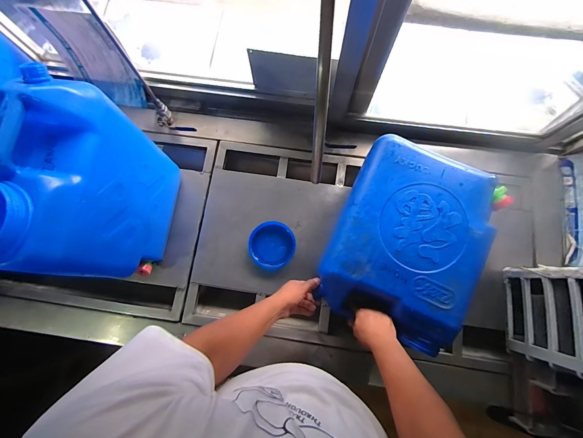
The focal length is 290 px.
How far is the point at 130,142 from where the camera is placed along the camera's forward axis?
0.59 meters

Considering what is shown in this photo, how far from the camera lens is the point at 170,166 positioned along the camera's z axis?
78.7 cm

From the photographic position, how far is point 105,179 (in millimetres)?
518

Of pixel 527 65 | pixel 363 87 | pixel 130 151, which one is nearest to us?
pixel 130 151

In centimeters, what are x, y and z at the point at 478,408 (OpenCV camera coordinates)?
(81.2, 82.4, 125.9)

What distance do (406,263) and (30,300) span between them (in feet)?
3.26

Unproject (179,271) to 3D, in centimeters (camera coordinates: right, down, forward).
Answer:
(-30.4, 14.4, 79.1)

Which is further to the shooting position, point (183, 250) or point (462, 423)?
point (462, 423)

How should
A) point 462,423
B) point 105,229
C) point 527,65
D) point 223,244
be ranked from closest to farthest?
point 105,229 < point 223,244 < point 527,65 < point 462,423

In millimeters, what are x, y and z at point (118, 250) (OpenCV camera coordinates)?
(-351, 64, 587)

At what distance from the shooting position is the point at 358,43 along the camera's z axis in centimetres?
57.0

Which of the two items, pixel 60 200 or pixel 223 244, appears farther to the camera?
pixel 223 244

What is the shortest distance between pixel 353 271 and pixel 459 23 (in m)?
1.59

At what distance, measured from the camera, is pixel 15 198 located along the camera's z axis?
1.323 feet

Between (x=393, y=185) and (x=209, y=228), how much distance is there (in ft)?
1.65

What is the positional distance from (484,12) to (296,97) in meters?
1.34

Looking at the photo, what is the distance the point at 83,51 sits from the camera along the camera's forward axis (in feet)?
2.69

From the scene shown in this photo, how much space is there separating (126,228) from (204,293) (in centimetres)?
31.2

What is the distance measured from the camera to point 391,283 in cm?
60.9

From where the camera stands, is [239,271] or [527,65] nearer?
[239,271]

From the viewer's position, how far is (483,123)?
90.1cm

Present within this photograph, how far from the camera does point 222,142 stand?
0.88 metres

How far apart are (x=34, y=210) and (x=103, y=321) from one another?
1.617ft
